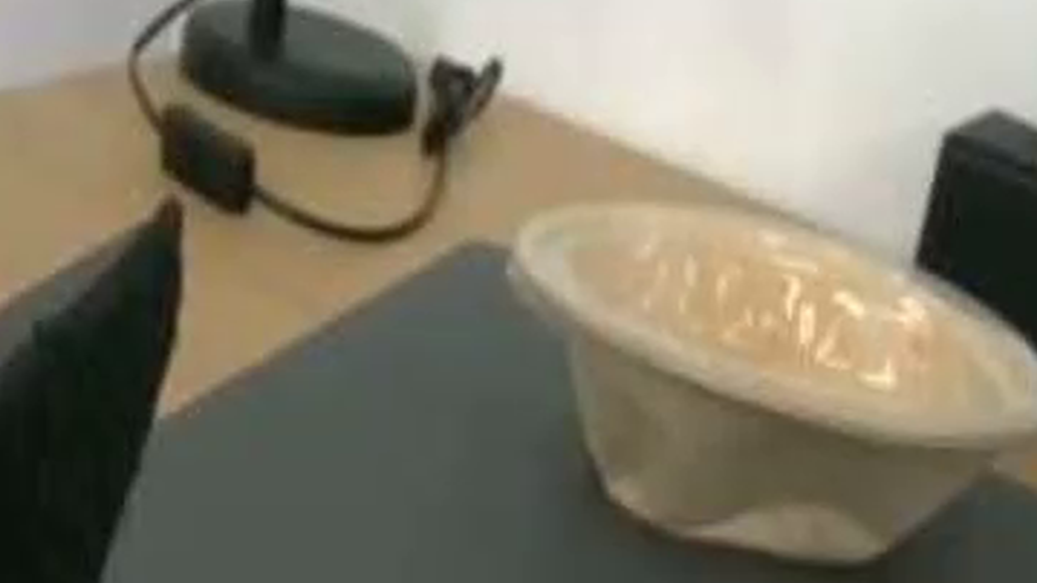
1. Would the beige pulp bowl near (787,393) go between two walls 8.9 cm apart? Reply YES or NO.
NO
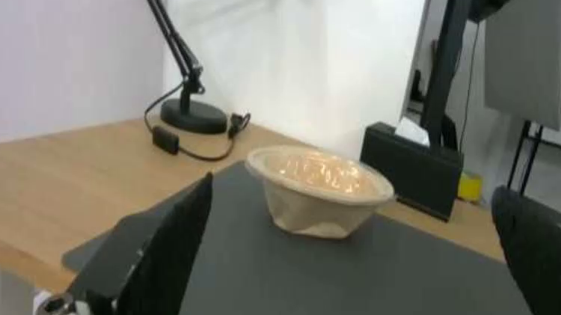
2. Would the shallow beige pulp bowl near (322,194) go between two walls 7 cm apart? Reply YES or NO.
NO
